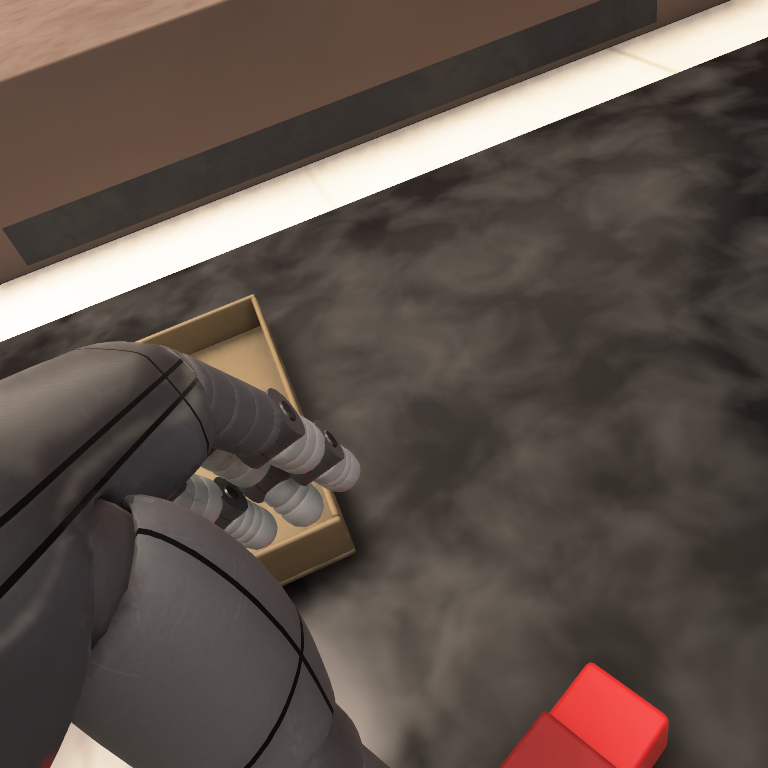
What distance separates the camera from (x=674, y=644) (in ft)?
0.728

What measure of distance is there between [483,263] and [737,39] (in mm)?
366

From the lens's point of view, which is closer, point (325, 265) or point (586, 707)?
point (586, 707)

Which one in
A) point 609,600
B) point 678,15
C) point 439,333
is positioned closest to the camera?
point 609,600

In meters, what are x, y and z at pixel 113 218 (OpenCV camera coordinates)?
(-0.225, -0.138, 0.572)

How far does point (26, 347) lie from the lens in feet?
1.515

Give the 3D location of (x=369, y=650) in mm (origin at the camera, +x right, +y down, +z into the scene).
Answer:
(-5, 95, 245)

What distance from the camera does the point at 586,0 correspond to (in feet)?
1.955

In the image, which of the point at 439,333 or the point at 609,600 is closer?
the point at 609,600

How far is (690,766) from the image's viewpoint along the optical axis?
0.196 meters

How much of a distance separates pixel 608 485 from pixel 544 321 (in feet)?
0.357

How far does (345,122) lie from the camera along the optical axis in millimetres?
589

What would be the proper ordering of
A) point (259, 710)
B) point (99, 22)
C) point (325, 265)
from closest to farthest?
1. point (259, 710)
2. point (325, 265)
3. point (99, 22)

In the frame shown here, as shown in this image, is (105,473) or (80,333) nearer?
(105,473)

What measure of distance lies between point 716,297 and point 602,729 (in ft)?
0.737

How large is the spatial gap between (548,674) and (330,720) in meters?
0.161

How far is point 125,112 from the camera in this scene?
52.9 centimetres

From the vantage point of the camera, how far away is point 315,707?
8.2 centimetres

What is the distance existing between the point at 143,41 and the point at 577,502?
0.456m

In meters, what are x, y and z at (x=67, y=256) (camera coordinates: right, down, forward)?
(-0.266, -0.107, 0.578)

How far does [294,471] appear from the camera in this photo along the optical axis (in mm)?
164

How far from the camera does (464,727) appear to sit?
0.718 feet

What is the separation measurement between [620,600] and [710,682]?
36 millimetres
